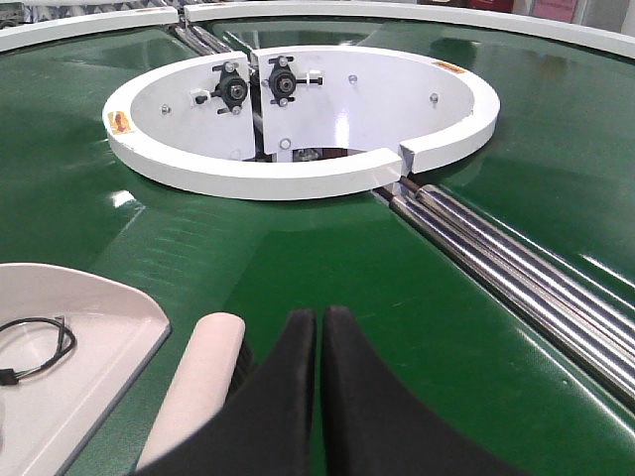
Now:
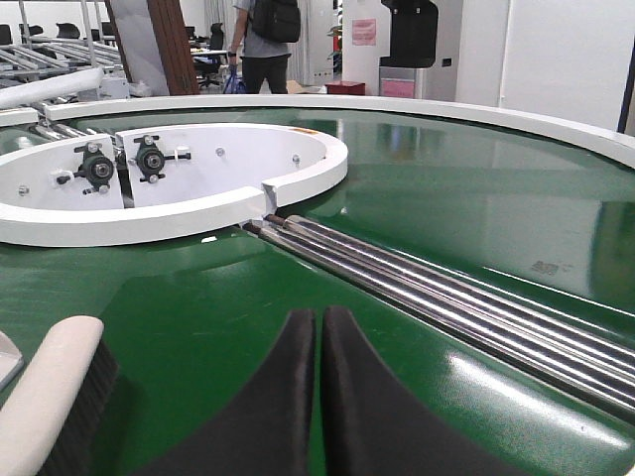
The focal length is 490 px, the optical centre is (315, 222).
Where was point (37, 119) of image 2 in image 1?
[177, 19]
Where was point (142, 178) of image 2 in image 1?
[273, 100]
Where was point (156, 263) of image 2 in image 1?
[288, 227]
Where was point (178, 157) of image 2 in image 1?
[309, 81]
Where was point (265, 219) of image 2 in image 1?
[397, 182]
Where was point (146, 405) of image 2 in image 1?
hidden
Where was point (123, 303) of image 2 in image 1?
[257, 274]
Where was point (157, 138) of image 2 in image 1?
[291, 59]
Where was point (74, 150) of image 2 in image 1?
[213, 69]
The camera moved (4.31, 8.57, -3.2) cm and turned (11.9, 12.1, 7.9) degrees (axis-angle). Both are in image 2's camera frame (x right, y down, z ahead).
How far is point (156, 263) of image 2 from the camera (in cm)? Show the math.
Same point in image 1: (288, 227)
Lens distortion: small
Without the rotation = (288, 227) rotated by (-11.9, -12.1, -7.9) degrees = (188, 344)
Shift in y = 344 − 263 = 81 px
Pixels from centre = 344 − 222 = 122 px
Depth = (focal length × move down − pixels from centre × move ahead) ÷ shift = (490 × 8.57 − 122 × (-3.2)) ÷ 81 = (4199.3 − (-390.4)) ÷ 81 = 4589.7 ÷ 81 = 56.7 cm
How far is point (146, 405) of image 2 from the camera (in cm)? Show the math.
Same point in image 1: hidden, so can't triangulate
Depth ≈ 35.0 cm
